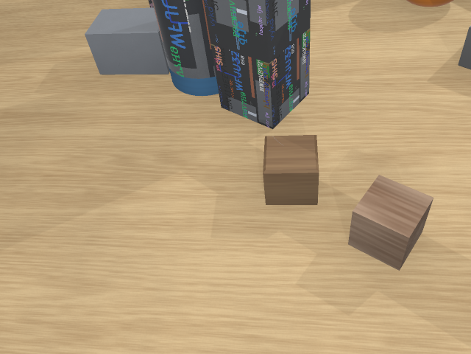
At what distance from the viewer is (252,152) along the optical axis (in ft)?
0.92

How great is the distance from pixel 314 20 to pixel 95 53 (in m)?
0.18

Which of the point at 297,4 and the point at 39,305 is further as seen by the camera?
the point at 297,4

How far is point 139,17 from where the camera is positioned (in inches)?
13.37

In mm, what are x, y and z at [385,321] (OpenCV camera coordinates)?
(66, 64, 200)

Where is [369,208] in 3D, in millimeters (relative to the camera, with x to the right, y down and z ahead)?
(62, 14, 209)

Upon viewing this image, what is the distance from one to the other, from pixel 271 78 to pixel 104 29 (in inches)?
5.72

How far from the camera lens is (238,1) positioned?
24.1 cm

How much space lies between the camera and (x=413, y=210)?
206 millimetres

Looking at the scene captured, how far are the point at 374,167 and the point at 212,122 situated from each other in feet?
0.36

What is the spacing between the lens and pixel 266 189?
0.24 metres

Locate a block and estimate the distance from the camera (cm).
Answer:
(127, 42), 33.2 cm

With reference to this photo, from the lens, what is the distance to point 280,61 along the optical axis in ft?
0.87

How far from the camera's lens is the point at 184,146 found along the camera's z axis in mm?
292

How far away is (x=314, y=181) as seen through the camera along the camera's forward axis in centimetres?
23.2

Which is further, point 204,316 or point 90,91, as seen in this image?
point 90,91

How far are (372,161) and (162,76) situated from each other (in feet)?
0.57

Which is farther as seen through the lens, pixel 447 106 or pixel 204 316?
pixel 447 106
